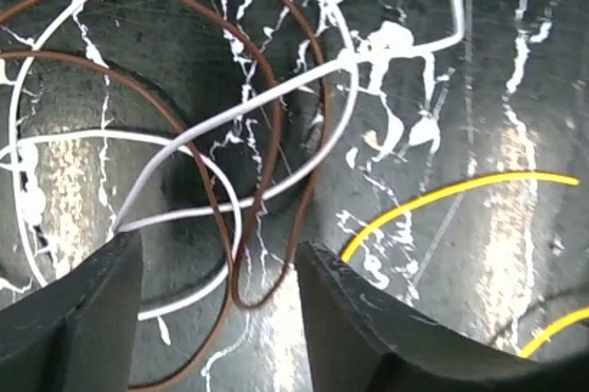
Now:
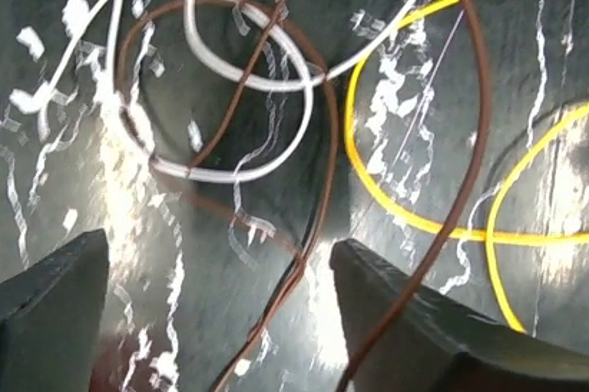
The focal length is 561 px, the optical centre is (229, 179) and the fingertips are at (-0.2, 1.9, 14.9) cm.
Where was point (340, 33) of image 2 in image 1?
[323, 230]
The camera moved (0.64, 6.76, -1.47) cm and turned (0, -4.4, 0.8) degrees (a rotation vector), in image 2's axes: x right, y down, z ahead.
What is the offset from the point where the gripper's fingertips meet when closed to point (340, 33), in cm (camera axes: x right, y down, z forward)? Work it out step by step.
Same point in image 1: (323, 230)
Lens distortion: small
With the camera's turn undone = (323, 230) rotated by (0, 4.4, -0.8) degrees = (369, 229)
Parallax in y = 229 - 33 = 196 px
Pixels from centre = 229 - 179 = 50 px
Depth = (focal length · move down - pixels from centre · move ahead) / parallax = (561 · 6.76 - 50 · (-1.47)) / 196 = (3792.36 - (-73.5)) / 196 = 3865.86 / 196 = 19.7 cm
Right of the camera = (x - centre x) · depth / focal length = (340 - 229) · 19.7 / 561 = 3.9 cm
Down from the camera = (y - centre y) · depth / focal length = (33 - 179) · 19.7 / 561 = -5.1 cm
Offset = (right, down, depth) - fingertips = (3.9, -5.1, 19.7) - (-0.2, 1.9, 14.9) = (4.1, -7.0, 4.8) cm
Between the fingers? no
